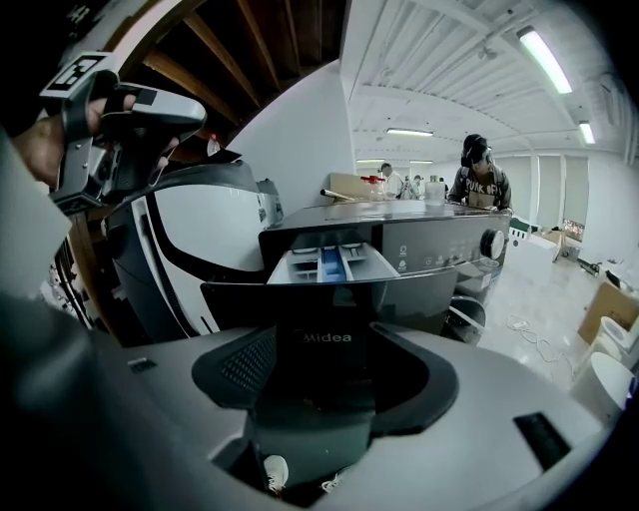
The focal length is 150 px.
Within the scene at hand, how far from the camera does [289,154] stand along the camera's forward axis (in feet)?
4.52

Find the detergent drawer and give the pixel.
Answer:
(325, 263)

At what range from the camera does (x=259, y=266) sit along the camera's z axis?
486 mm

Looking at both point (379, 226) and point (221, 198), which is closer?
point (379, 226)

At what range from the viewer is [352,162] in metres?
1.48

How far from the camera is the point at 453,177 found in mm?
4405

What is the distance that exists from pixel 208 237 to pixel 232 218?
89 mm

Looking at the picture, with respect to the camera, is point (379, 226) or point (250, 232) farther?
point (250, 232)

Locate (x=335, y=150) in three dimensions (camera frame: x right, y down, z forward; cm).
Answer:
(15.8, -107.7, 141.5)

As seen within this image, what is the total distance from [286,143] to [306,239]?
61.84 inches

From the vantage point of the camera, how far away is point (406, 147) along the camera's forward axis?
4.05 metres

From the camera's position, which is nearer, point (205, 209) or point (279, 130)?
point (205, 209)

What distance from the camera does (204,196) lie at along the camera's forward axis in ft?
1.12

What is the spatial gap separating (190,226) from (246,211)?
17.9 centimetres

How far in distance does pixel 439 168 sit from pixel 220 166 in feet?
24.66

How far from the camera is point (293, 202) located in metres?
1.56

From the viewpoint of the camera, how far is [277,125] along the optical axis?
4.065ft

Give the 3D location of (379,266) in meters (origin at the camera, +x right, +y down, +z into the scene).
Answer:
(0.063, 0.016, 0.154)

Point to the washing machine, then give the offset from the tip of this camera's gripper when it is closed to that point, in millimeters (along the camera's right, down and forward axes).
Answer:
(440, 241), offset (214, -72, 113)
